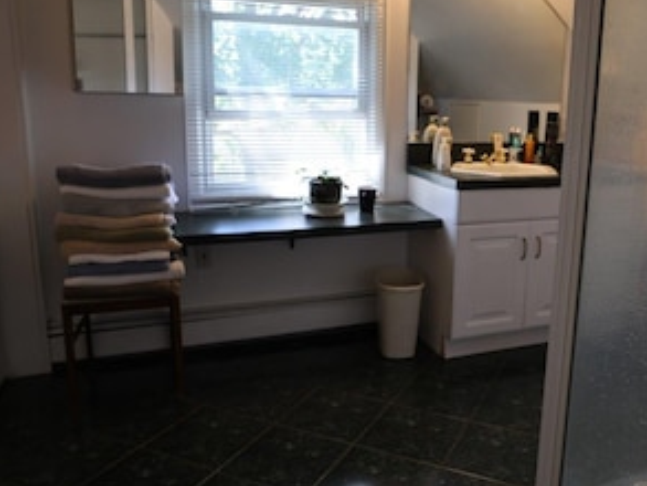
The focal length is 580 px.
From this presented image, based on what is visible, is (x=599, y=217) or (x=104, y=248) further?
(x=104, y=248)

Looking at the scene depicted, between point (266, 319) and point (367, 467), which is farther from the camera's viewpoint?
point (266, 319)

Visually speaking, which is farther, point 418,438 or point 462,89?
point 462,89

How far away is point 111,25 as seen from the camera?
2584mm

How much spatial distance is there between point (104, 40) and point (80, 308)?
112cm

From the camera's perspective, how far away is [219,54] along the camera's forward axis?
277 centimetres

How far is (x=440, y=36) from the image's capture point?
2911mm

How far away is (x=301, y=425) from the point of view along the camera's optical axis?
2293 millimetres

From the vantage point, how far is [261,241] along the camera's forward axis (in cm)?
277

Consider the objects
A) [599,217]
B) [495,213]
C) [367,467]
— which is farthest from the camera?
[495,213]

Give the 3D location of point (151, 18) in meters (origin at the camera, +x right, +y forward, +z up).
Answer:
(-0.71, 2.62, 0.98)

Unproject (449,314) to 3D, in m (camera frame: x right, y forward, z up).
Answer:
(0.62, 2.71, -0.34)

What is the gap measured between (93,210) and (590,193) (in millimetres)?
1894

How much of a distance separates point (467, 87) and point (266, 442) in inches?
79.1

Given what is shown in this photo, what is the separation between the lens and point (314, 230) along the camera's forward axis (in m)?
2.56

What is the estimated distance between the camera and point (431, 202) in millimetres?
2819

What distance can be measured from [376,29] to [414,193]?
33.8 inches

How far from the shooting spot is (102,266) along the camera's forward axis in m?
2.34

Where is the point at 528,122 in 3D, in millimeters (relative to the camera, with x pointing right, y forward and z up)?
(1159, 3046, 674)

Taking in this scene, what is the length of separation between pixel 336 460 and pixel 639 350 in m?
1.33

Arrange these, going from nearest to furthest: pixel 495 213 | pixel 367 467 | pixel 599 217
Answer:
pixel 599 217
pixel 367 467
pixel 495 213

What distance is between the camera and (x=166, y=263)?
94.3 inches

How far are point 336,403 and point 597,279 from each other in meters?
1.61
